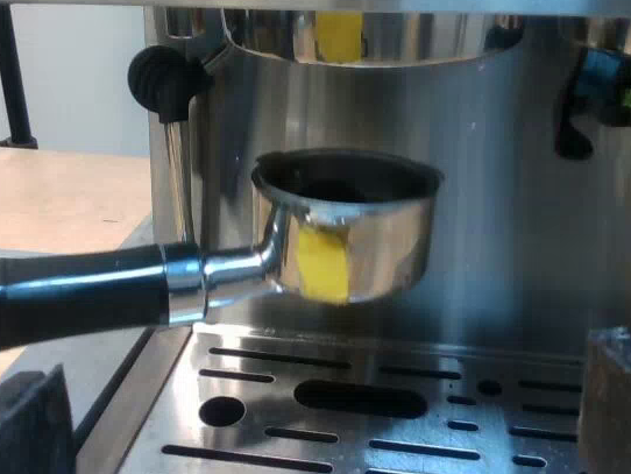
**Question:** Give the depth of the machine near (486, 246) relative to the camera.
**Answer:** About 31.4 centimetres from the camera.

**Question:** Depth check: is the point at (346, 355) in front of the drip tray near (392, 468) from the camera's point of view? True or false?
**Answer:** false

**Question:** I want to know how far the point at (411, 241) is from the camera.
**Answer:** The point at (411, 241) sits about 23.3 centimetres away.

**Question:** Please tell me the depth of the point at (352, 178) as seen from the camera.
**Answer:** About 27.3 centimetres.

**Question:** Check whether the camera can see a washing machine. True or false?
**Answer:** false

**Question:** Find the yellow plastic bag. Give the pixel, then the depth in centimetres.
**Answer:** I don't see the yellow plastic bag anywhere in the frame.

